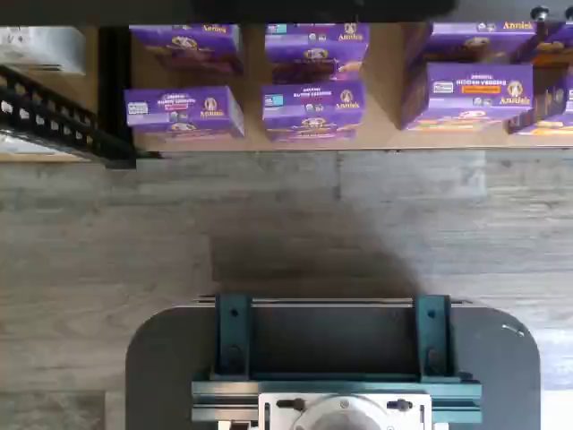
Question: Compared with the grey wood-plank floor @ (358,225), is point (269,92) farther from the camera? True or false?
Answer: False.

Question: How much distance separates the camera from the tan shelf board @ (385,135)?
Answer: About 91.5 centimeters.

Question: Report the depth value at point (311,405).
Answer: Depth: 59.9 centimeters.

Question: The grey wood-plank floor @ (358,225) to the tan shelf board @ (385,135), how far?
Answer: They're about 17.4 centimeters apart.

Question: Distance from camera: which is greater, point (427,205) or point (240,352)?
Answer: Point (427,205) is further away.

